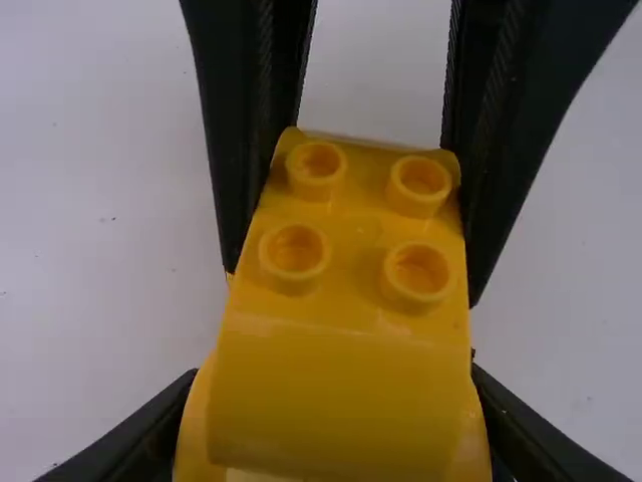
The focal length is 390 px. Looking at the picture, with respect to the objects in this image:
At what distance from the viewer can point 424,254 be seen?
5.7cm

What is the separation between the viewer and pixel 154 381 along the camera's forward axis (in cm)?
10.6

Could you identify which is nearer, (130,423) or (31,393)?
(130,423)

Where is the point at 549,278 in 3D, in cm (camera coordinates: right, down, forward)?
(7.0, 1.1, 12.5)

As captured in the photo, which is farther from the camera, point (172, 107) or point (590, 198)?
point (172, 107)

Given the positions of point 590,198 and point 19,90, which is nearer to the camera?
point 590,198

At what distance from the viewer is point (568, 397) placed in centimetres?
10.4

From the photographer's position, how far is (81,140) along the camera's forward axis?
0.528 feet

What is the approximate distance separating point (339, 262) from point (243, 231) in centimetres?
2.0

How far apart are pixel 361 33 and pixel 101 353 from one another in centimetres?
19.5

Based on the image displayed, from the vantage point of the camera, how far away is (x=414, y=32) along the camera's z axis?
0.212 meters

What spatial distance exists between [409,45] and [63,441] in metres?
0.217

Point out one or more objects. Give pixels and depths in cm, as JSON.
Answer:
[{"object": "yellow studded toy car", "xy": [341, 382], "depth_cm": 5.0}]

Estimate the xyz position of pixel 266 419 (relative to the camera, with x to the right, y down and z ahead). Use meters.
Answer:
(-0.008, 0.023, 0.051)

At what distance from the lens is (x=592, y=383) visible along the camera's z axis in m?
0.106

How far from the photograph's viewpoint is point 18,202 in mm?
142

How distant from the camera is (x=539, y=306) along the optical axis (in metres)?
0.119

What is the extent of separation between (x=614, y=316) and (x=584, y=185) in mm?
55
